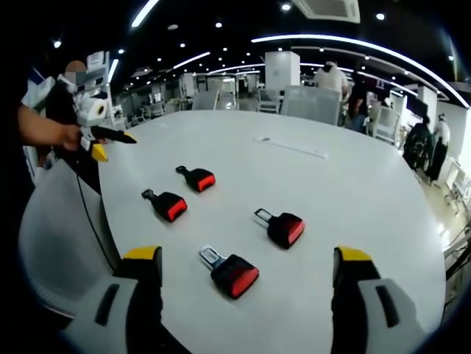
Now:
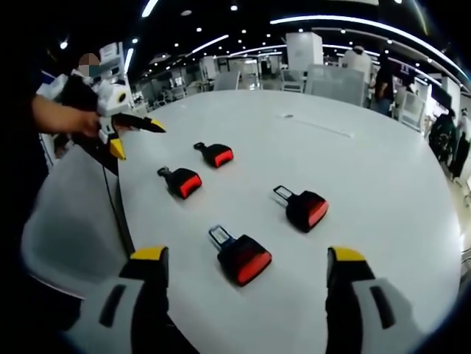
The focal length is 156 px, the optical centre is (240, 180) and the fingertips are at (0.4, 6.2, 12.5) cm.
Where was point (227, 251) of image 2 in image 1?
[218, 270]
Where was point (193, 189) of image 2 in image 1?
[179, 213]
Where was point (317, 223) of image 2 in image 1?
[296, 240]
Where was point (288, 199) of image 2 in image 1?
[268, 221]
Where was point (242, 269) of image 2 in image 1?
[234, 284]
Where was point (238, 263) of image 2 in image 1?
[230, 279]
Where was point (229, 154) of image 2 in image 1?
[211, 179]
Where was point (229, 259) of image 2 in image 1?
[220, 276]
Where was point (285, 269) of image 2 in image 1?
[271, 283]
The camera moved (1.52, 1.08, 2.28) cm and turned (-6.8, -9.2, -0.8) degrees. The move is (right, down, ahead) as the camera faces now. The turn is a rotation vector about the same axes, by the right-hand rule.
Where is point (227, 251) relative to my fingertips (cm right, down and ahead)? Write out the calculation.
Match in image 1: (218, 270)
Lens distortion: too large to triangulate
Depth ≈ 15.7 cm
Right of the camera ≈ -1.5 cm
Down from the camera ≈ 7.8 cm
From the fingertips = (right, down, depth) − fingertips = (-1.5, 7.8, 15.7) − (0.4, 6.2, 12.5) = (-1.9, 1.6, 3.2) cm
If I closed now, would that point be between the fingertips? no
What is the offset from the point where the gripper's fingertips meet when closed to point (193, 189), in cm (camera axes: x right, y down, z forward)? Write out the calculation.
Match in image 1: (179, 213)
Lens distortion: too large to triangulate
Depth ≈ 27.5 cm
Right of the camera ≈ -8.6 cm
Down from the camera ≈ 1.7 cm
From the fingertips = (right, down, depth) − fingertips = (-8.6, 1.7, 27.5) − (0.4, 6.2, 12.5) = (-9.0, -4.5, 15.0) cm
If I closed now, would that point be between the fingertips? no
